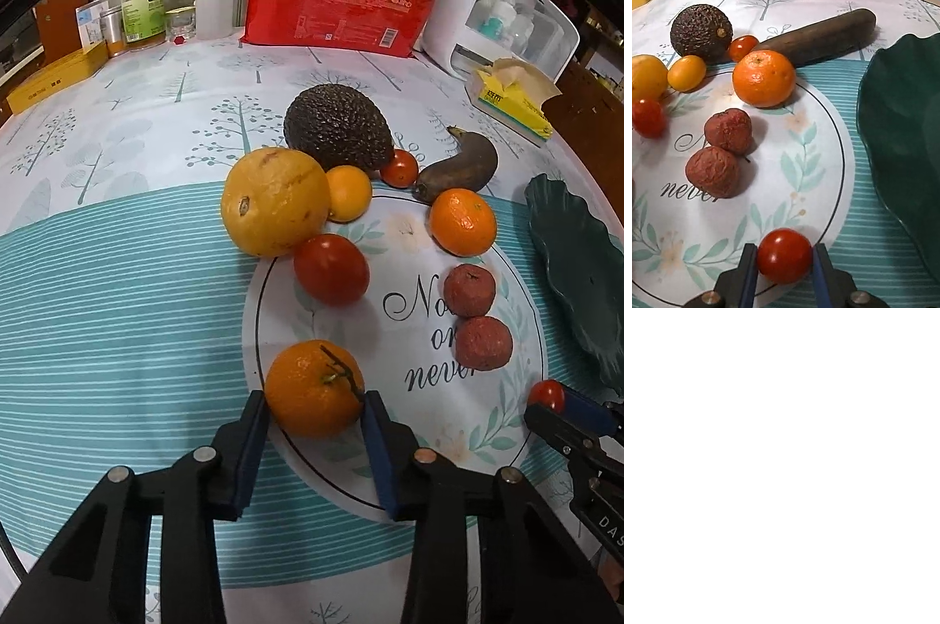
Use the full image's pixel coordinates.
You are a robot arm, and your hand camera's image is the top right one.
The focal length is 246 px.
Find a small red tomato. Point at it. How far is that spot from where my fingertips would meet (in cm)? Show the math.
Where the fingertips would meet: at (786, 253), depth ≈ 12.9 cm
Small red tomato: at (784, 259), depth ≈ 10.7 cm
Ahead = object depth - fingertip depth = 10.7 - 12.9 = -2.2 cm
Right of the fingertips ≈ -0.1 cm
Down from the fingertips ≈ -0.4 cm
Distance = √(ahead² + right² + down²) = √((-2.2)² + (-0.1)² + (-0.4)²) = 2.2 cm
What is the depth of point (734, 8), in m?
0.277
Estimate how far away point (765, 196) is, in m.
0.148
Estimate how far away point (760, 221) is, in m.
0.141
